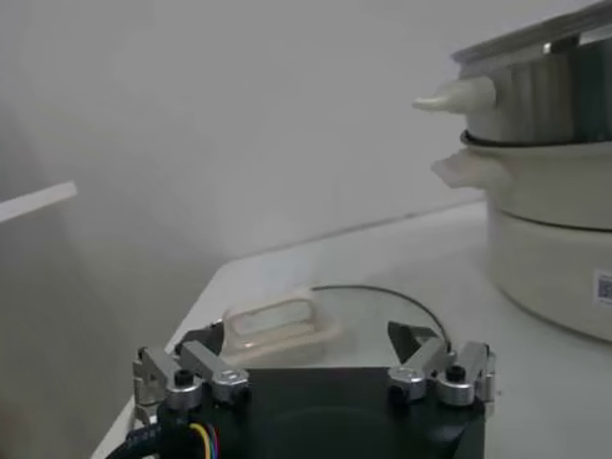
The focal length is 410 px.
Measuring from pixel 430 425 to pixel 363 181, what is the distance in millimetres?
544

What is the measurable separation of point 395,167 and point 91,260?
1.830ft

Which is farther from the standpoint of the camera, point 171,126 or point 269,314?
point 171,126

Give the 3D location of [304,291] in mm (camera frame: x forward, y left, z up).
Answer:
(356, 2, -53)

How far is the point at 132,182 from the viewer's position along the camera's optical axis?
0.677 m

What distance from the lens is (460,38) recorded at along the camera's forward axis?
590 millimetres

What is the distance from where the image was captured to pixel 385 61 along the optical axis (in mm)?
604

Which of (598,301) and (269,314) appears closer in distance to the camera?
(598,301)

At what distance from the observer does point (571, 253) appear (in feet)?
0.935

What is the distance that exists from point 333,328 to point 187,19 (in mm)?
503

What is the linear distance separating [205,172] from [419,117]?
13.66 inches

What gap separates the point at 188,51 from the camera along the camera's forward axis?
24.02 inches

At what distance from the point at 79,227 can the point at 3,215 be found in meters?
0.332

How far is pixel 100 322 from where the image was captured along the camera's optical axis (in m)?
0.766

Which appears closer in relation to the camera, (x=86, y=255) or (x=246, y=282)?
(x=246, y=282)

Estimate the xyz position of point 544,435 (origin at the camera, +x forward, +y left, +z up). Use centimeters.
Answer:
(24.2, -13.8, -12.0)

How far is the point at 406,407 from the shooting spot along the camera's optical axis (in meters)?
0.149

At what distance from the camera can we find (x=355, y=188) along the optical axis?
0.665 metres

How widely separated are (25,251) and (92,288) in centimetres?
14.0

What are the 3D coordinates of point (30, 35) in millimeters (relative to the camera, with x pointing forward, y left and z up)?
(610, 427, 300)

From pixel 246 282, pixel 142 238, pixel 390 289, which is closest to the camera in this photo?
pixel 390 289

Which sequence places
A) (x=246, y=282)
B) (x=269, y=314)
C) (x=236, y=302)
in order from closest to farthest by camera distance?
(x=269, y=314), (x=236, y=302), (x=246, y=282)

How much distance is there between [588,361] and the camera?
0.943 ft
